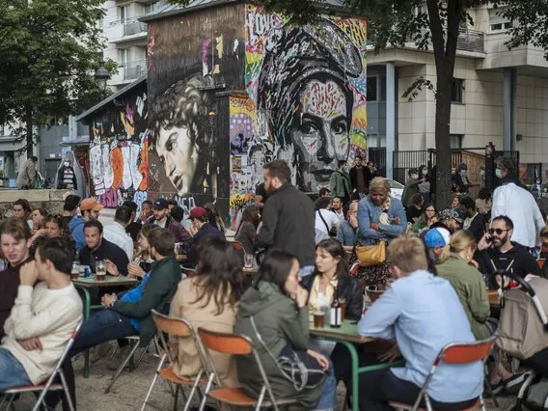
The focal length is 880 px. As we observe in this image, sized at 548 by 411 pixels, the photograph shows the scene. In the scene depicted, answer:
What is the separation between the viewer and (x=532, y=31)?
25347 mm

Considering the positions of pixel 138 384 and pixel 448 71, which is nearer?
pixel 138 384

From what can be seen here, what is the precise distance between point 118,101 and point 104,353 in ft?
83.0

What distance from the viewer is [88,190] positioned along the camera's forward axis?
3756cm

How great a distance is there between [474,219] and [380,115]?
30.6 meters

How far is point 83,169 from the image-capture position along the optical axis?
1512 inches

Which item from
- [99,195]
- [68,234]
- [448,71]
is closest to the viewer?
[68,234]

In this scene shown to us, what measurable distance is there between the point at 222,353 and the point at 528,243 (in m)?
5.97

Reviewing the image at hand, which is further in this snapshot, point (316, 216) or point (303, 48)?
point (303, 48)

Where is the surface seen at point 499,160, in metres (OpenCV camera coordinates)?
(2.82, -0.56, 11.01)

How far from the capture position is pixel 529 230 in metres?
11.1

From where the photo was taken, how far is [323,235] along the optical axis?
518 inches

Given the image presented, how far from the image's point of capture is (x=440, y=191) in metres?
15.7

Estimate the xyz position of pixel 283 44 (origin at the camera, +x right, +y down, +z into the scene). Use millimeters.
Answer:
(260, -4548, 24952)

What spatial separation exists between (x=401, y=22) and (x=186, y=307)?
1248cm

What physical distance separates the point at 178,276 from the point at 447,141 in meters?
8.42

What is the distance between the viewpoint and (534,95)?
158 ft

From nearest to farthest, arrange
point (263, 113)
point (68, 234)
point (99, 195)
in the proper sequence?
point (68, 234), point (263, 113), point (99, 195)

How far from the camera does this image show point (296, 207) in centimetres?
883

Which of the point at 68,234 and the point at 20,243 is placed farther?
the point at 68,234

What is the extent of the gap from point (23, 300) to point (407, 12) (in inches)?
452

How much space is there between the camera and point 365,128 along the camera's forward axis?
2735 cm

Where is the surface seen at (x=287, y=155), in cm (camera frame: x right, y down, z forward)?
(37, -142, 2519)
